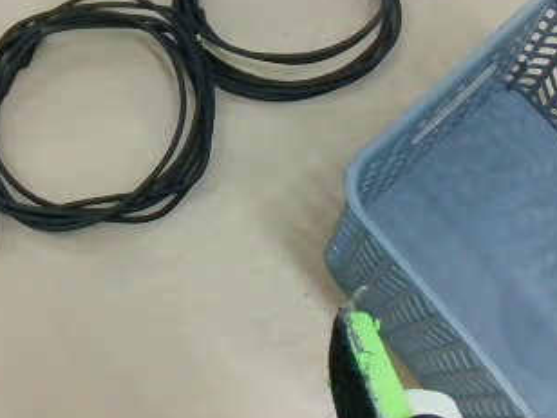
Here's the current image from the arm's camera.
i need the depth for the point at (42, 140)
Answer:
Approx. 417 mm
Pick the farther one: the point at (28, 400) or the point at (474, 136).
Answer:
The point at (474, 136)
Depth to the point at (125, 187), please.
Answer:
Approx. 414 mm
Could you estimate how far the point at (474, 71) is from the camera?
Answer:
Approx. 344 mm
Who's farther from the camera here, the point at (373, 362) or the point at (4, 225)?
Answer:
The point at (4, 225)
